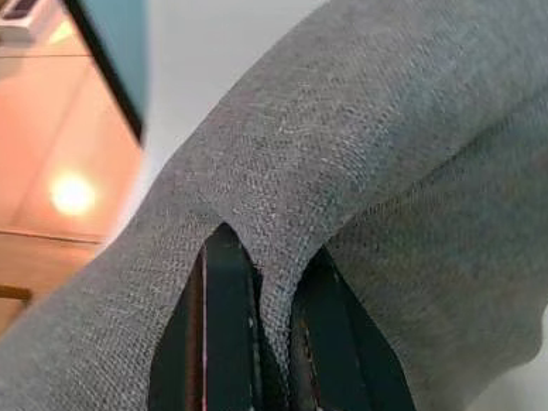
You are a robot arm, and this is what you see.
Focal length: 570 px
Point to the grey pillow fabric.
(x=434, y=154)
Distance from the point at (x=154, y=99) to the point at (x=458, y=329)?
~0.403 m
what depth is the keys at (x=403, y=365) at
Not in the image
